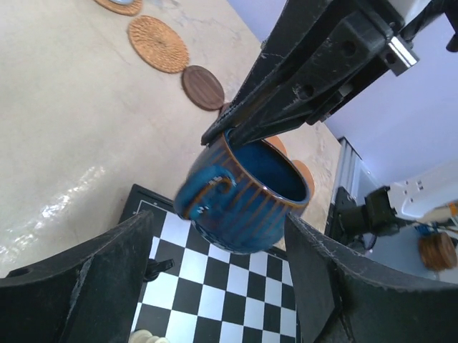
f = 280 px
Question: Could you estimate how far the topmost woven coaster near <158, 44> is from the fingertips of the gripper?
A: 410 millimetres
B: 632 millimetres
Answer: A: 410 millimetres

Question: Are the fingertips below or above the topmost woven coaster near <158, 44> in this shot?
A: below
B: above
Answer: A: below

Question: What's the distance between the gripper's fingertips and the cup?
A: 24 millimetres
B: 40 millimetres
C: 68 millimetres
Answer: A: 24 millimetres

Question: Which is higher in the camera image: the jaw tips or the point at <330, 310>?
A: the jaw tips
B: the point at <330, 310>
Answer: A: the jaw tips

